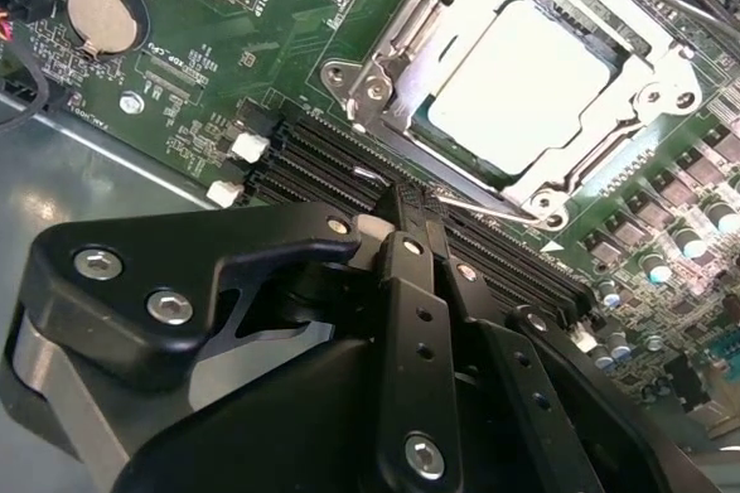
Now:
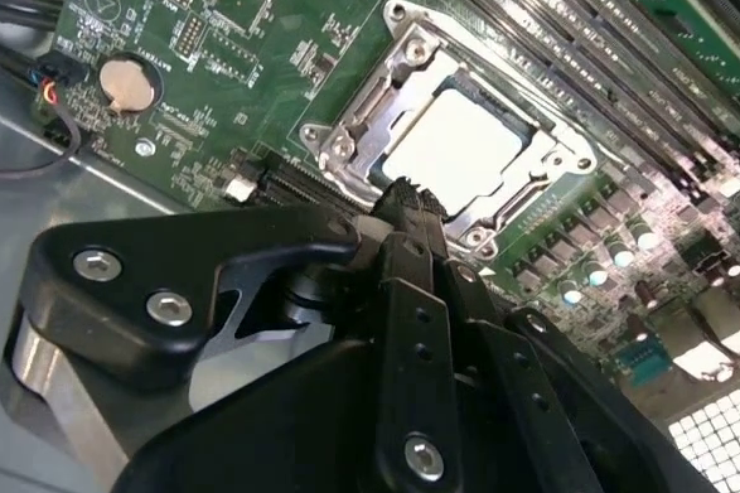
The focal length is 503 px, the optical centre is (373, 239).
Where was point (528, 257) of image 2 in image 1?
[606, 227]
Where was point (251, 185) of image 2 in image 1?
[263, 143]
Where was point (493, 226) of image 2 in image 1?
[565, 187]
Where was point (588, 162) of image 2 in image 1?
[691, 97]
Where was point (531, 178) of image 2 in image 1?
[617, 122]
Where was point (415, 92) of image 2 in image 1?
[471, 9]
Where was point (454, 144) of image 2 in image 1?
[521, 78]
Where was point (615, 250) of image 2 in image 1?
[719, 213]
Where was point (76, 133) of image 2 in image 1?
[42, 82]
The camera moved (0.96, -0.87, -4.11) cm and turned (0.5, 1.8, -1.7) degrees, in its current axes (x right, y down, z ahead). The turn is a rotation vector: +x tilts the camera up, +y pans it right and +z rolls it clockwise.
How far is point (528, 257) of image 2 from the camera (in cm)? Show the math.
In image 1: (606, 227)
Lens distortion: small
Corrected for the turn = (606, 227) rotated by (-0.5, -1.8, 1.7) degrees = (587, 238)
Shift in x = 587 − 528 = 59 px
Pixels from centre = 587 − 373 = 214 px
Depth = (focal length × move right − pixels from centre × move ahead) ÷ shift = (503 × 0.96 − 214 × (-4.11)) ÷ 59 = (482.88 − (-879.54)) ÷ 59 = 1362.42 ÷ 59 = 23.1 cm
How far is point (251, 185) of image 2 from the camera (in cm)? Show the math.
In image 1: (263, 143)
Lens distortion: small
Corrected for the turn = (263, 143) rotated by (-0.5, -1.8, 1.7) degrees = (249, 143)
Shift in y = 143 − 185 = -42 px
Pixels from centre = 143 − 239 = -96 px
Depth = (focal length × move down − pixels from centre × move ahead) ÷ shift = (503 × (-0.87) − (-96) × (-4.11)) ÷ (-42) = (-437.61 − 394.56) ÷ (-42) = -832.17 ÷ (-42) = 19.8 cm
